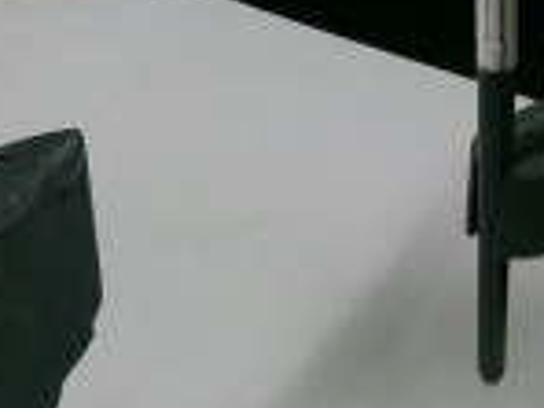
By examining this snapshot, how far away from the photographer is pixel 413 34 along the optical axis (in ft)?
3.264

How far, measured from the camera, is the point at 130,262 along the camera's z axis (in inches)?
12.73

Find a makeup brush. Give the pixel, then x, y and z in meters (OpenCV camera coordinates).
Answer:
[490, 79], at (0.044, -0.025, 0.157)

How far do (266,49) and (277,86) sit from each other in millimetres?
61

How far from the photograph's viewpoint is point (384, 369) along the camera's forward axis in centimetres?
28.9

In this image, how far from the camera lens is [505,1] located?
0.145 m

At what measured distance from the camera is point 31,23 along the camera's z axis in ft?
1.709

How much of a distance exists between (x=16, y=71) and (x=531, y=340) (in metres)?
0.312

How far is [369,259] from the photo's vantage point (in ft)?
1.149

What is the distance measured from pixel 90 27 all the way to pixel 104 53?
4.2cm

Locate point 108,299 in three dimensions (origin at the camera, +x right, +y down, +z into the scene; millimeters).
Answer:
(-60, 36, 302)

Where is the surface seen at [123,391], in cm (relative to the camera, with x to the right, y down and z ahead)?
(-4.7, 6.1, 26.2)

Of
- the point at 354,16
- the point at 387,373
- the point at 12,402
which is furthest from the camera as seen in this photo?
the point at 354,16

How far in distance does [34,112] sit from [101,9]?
17.3cm

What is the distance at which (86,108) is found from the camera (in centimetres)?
43.3

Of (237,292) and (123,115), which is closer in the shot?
(237,292)

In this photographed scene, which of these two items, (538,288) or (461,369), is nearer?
(461,369)

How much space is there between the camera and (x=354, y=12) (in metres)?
1.039
